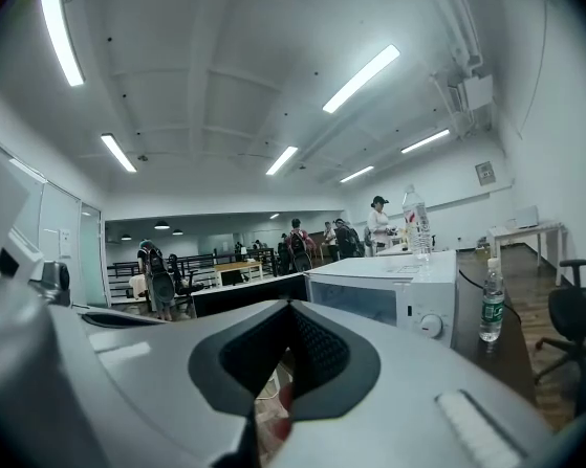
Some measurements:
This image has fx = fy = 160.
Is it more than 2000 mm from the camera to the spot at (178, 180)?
yep

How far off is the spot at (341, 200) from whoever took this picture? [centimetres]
about 601.2 cm

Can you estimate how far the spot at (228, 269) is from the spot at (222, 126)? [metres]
about 3.227 m

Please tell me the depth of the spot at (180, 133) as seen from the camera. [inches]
about 107.5 in

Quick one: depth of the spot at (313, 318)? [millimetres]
about 84 mm

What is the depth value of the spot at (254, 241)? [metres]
about 5.325 m

